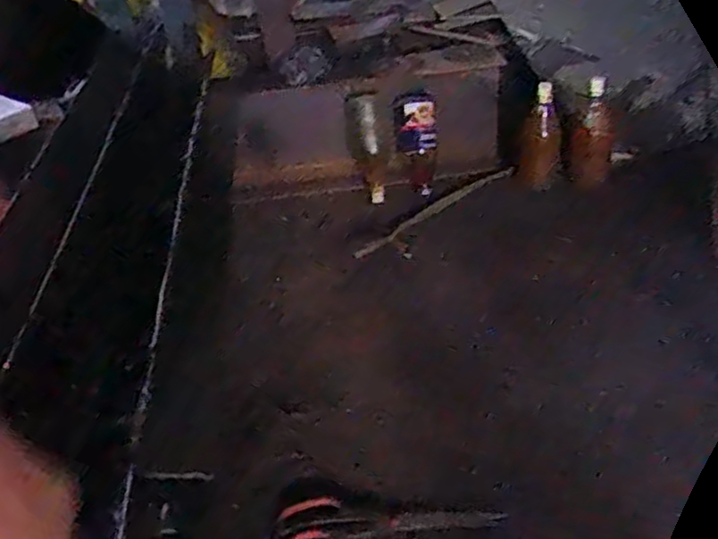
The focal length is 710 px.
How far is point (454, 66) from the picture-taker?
3.887 feet

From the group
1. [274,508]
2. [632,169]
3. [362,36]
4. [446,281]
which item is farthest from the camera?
[362,36]

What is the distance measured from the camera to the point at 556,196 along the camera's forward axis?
110.9 centimetres

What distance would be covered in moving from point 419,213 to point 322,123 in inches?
8.99

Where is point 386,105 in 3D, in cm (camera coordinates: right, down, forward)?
(4.6, -27.7, 120.9)

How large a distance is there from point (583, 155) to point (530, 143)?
87mm

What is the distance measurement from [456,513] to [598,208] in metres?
0.60

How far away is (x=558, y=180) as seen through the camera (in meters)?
1.11

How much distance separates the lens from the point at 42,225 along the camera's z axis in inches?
27.76

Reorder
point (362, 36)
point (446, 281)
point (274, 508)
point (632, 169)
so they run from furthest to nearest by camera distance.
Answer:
point (362, 36)
point (632, 169)
point (446, 281)
point (274, 508)

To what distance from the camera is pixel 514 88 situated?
110.9 cm

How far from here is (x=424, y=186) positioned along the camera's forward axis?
119.7cm

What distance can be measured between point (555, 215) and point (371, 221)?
30.4cm

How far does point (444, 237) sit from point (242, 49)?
2.608ft

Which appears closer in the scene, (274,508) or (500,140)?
(274,508)

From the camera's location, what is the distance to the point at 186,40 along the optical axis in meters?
1.14

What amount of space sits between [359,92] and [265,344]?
452 millimetres

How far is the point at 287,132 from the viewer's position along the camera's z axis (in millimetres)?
1224

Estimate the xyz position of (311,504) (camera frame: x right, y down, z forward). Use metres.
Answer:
(-0.049, 0.240, 0.729)

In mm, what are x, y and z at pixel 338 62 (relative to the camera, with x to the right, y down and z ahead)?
(-43, -441, 1523)

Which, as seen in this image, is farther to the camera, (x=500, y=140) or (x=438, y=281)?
(x=500, y=140)

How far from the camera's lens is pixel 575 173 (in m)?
1.11

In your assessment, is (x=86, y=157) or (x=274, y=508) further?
(x=86, y=157)
